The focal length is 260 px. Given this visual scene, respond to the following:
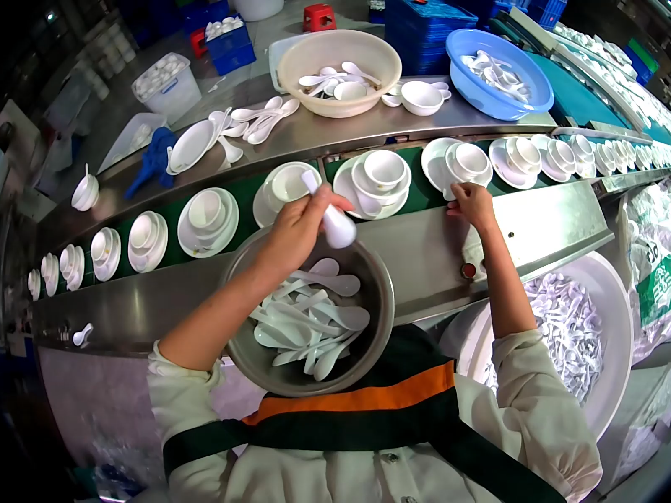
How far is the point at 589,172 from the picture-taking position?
1.598ft

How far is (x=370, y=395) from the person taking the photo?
0.26 m

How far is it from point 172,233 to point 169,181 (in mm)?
133

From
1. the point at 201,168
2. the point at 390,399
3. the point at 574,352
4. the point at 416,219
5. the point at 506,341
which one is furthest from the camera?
the point at 574,352

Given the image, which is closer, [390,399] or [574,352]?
[390,399]

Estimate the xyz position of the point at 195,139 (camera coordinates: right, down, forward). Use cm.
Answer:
(-34.8, -26.5, 51.9)

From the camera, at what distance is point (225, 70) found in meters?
1.83

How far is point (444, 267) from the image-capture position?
1.462 feet

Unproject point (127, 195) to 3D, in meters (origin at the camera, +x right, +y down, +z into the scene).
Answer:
(-0.599, -0.147, 0.546)

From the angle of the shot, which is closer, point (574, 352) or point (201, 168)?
point (201, 168)

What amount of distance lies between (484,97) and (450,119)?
0.372 feet

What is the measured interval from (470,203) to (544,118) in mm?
532

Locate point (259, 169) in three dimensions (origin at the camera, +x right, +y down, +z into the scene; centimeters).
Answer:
(-17.9, -18.7, 56.1)

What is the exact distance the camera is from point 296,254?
0.26 metres

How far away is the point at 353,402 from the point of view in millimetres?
248

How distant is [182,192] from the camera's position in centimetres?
53.2

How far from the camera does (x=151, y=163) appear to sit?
52.6 cm

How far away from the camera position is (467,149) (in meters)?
0.46

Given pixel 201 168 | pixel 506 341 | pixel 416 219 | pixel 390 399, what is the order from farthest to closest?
pixel 201 168
pixel 416 219
pixel 506 341
pixel 390 399

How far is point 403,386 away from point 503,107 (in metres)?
0.67

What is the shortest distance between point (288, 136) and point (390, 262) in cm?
37.8

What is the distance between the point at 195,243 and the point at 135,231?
0.588 feet

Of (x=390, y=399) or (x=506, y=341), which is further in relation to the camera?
(x=506, y=341)
